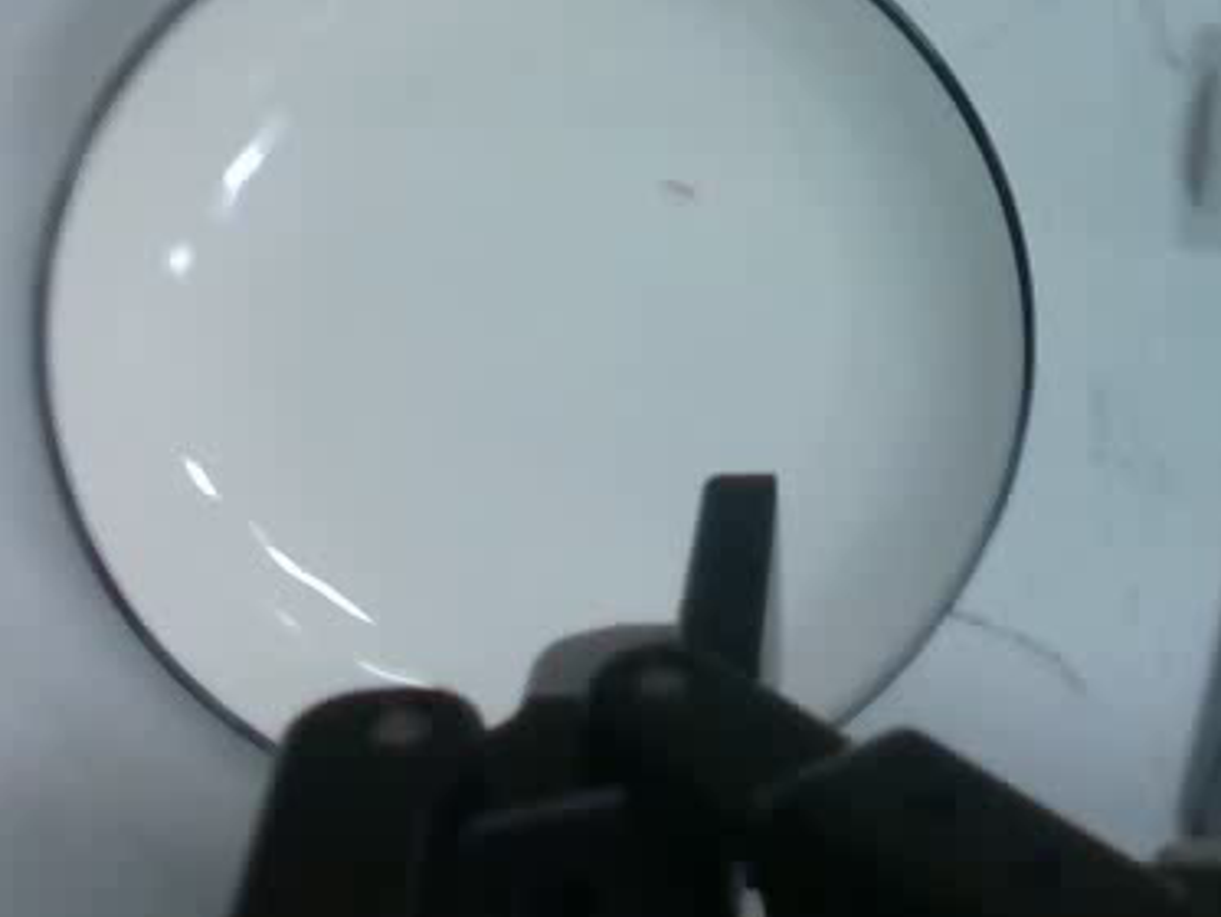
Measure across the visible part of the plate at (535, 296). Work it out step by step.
True span ≈ 17.9 cm
Opposite edges: (42, 313), (1026, 274)
Span in the image = √((1026 − 42)² + (313 − 274)²) = 985 px
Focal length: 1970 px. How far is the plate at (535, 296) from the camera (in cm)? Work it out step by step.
Depth = focal length × true span ÷ span in the image = 1970 × 17.9 ÷ 985 = 35.8 cm
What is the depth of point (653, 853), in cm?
12.4
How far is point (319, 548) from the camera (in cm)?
38.2
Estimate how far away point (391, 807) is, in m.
0.111
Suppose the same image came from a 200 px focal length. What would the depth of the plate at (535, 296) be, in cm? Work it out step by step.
Depth = focal length × true span ÷ span in the image = 200 × 17.9 ÷ 985 = 3.6 cm
